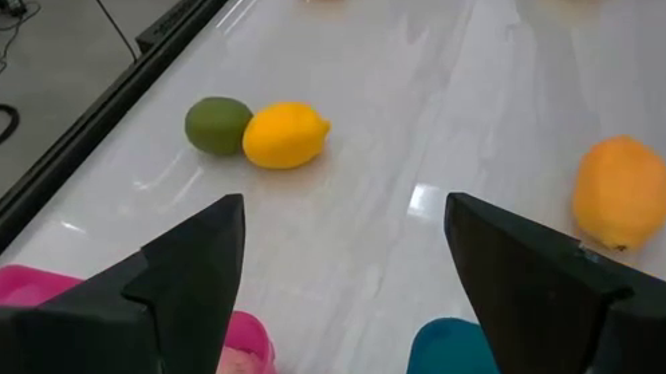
The green fruit located at x=217, y=118 has a width of 0.051 metres.
Measured point to point, the yellow fruit located at x=623, y=188 and the green fruit located at x=217, y=118 are 0.286 metres apart.
Seen from the camera, of the green fruit located at x=217, y=118 and the yellow fruit located at x=623, y=188 the further one is the green fruit.
